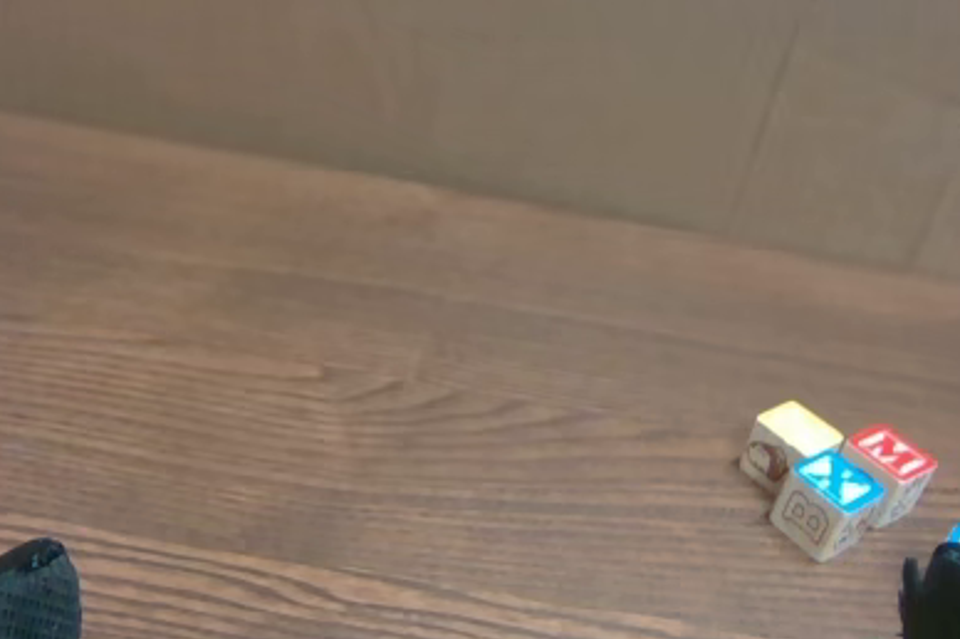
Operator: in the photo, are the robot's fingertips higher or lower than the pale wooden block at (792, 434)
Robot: lower
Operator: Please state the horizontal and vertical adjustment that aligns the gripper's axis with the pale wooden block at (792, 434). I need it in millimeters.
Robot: 139 right, 141 down
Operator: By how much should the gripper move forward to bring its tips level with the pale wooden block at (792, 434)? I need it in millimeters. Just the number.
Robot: 229
